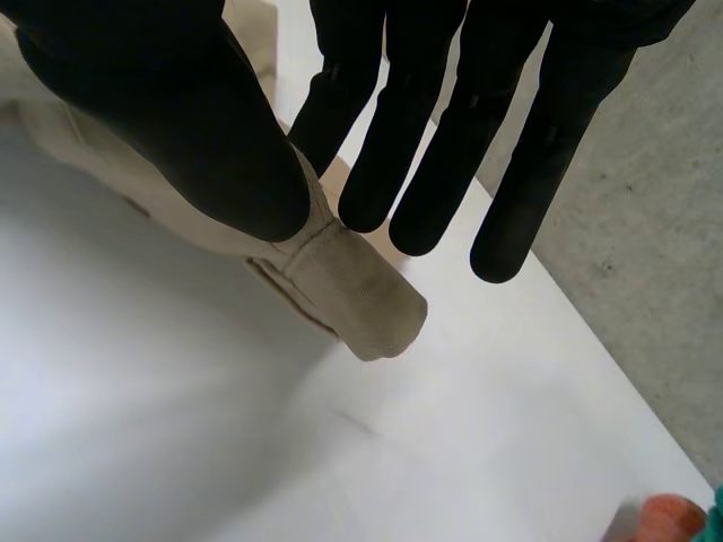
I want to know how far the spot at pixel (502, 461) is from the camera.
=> 390 mm
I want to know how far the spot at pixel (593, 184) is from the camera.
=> 661 mm
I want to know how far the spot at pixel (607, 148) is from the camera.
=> 642 mm
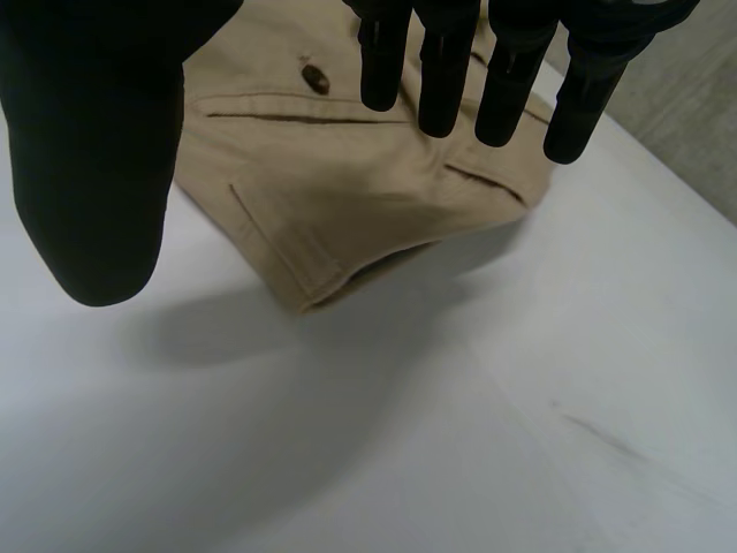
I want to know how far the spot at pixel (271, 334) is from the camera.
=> 154 mm
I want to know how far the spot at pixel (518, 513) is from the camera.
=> 149 mm
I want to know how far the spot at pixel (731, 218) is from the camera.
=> 503 mm
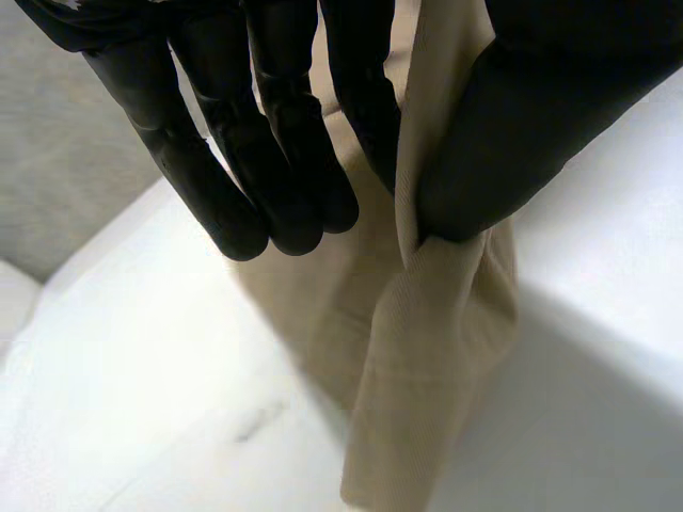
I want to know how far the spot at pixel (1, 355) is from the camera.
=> 456 mm
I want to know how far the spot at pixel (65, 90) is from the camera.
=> 564 mm
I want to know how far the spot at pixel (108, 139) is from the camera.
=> 608 mm
